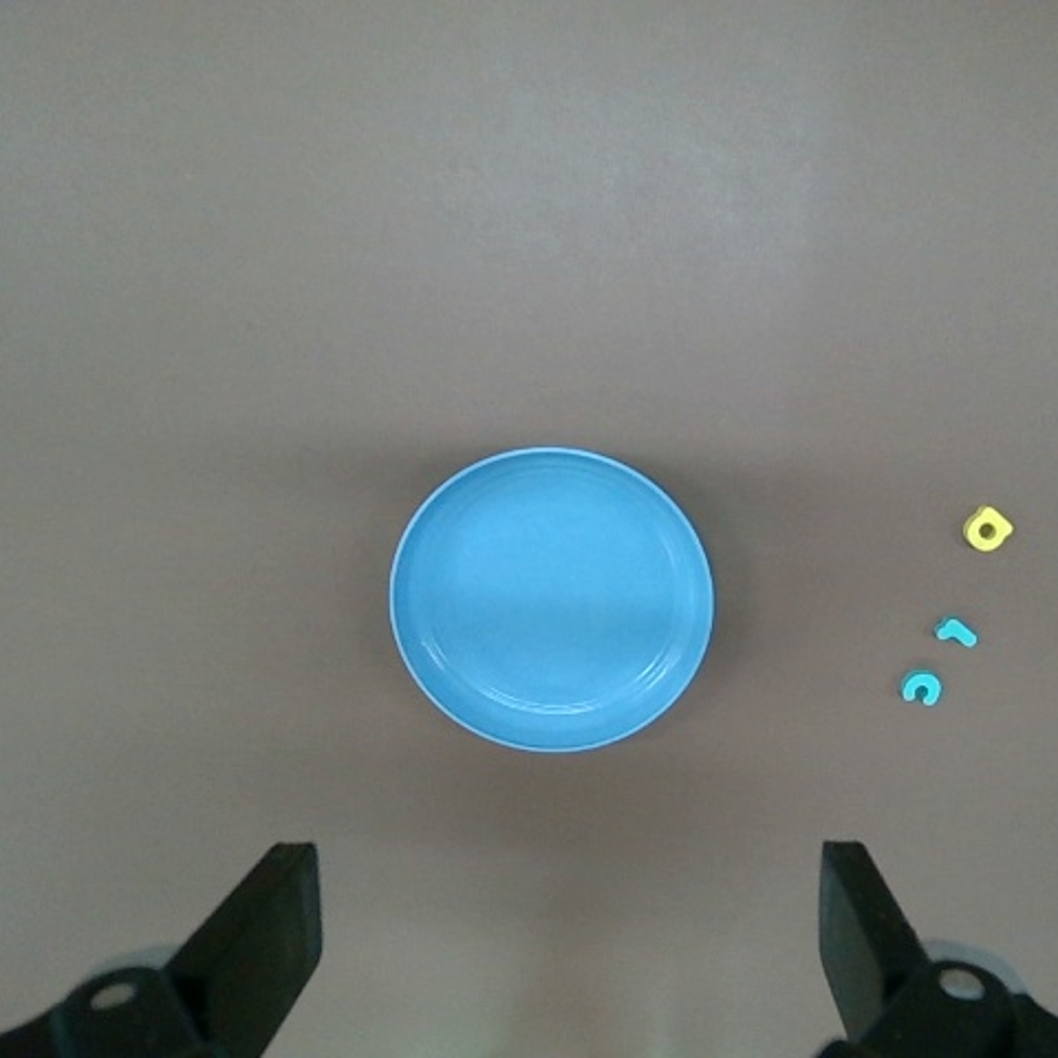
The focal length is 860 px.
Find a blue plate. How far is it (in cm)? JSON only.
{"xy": [554, 583], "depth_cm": 54.2}
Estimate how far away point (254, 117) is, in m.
0.471
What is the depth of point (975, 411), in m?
0.522
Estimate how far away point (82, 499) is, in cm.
52.6
